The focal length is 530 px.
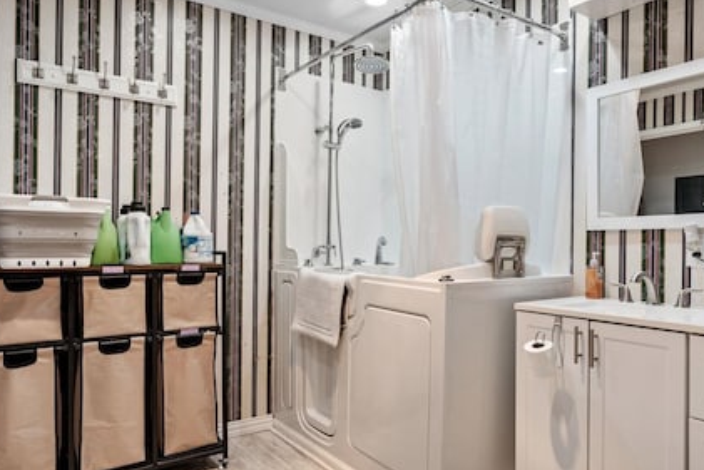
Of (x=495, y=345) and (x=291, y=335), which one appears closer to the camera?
(x=495, y=345)

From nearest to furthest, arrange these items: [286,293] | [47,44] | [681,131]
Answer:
[681,131]
[47,44]
[286,293]

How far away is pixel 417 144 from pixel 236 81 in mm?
1403

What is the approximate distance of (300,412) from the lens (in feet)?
9.48

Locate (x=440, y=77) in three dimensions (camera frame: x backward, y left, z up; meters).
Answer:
(-2.16, -0.36, 0.64)

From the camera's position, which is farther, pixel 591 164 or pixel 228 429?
pixel 228 429

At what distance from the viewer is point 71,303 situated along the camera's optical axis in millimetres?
2271

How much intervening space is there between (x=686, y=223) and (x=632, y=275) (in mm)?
308

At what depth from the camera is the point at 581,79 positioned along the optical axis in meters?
2.42

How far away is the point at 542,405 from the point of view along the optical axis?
1928mm

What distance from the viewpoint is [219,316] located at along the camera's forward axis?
114 inches

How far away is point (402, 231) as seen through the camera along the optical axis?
229 cm

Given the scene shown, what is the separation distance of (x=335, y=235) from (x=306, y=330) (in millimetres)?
759

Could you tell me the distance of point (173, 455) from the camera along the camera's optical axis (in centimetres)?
249

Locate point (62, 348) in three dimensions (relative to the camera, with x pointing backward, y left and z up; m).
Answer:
(-2.25, 1.18, -0.47)

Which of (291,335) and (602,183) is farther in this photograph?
(291,335)

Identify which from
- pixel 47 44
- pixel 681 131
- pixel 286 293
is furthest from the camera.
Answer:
pixel 286 293

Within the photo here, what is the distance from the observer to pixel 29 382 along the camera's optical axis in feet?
7.16

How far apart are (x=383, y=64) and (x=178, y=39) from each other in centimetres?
112

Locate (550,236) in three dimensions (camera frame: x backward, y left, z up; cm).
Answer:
(-251, -96, -1)

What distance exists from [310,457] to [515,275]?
143 cm

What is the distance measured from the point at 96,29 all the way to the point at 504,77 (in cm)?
200

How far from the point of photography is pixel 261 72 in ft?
10.6
